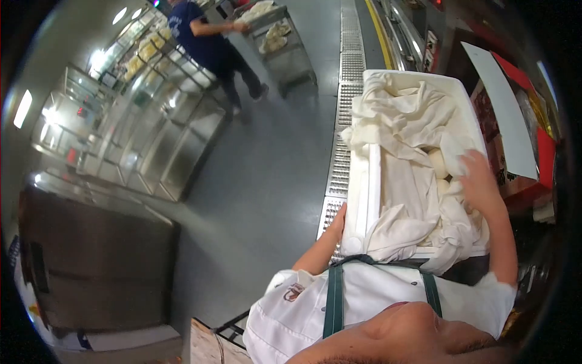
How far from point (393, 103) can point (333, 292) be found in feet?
1.50

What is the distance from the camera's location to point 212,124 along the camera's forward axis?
181.1 cm

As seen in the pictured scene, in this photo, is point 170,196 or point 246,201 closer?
point 246,201

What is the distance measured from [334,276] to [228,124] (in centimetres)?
178.2

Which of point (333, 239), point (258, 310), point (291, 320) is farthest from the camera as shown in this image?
point (333, 239)

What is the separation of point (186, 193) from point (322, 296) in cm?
177.8

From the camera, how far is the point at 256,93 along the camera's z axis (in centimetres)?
170.9

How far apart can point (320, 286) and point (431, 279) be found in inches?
8.01

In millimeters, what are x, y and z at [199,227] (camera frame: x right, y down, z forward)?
(-813, 395, 1645)

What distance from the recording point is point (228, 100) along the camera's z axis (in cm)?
174.6

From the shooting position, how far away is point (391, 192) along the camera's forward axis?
0.38m

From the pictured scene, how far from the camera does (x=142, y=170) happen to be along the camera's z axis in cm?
164.3

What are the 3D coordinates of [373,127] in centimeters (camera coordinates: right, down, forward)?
(20.8, -13.6, 38.2)

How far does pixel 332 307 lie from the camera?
0.20 m

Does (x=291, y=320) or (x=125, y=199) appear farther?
(x=125, y=199)

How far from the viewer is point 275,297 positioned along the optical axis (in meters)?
0.26

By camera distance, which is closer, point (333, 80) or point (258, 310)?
point (258, 310)

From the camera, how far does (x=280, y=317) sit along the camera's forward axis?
213 millimetres

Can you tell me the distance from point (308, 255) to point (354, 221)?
0.18 m

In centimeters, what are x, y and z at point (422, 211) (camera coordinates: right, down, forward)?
(33.3, 5.8, 35.1)

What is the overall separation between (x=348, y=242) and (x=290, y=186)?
3.115 ft

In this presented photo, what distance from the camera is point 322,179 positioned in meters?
1.42

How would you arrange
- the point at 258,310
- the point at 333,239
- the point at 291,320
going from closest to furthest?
the point at 291,320, the point at 258,310, the point at 333,239
